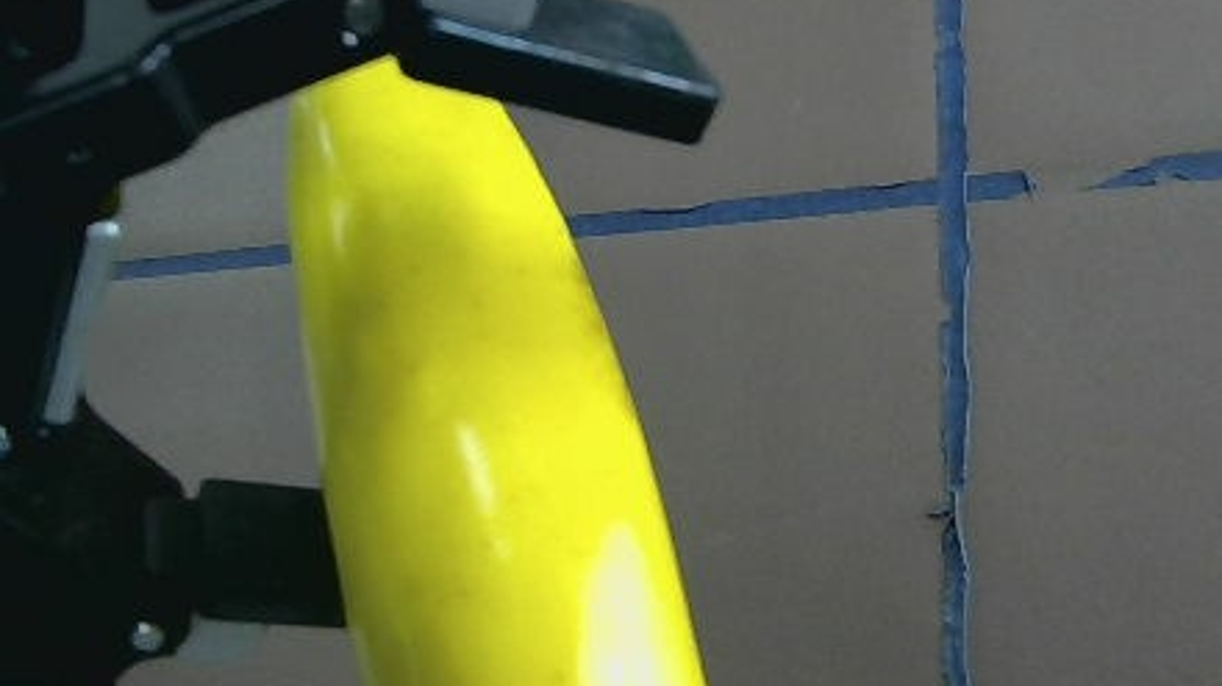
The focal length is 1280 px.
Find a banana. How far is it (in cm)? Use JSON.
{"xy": [504, 540], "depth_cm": 13.1}
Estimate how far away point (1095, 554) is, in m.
0.36
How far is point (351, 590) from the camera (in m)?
0.14
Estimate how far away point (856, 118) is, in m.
0.46
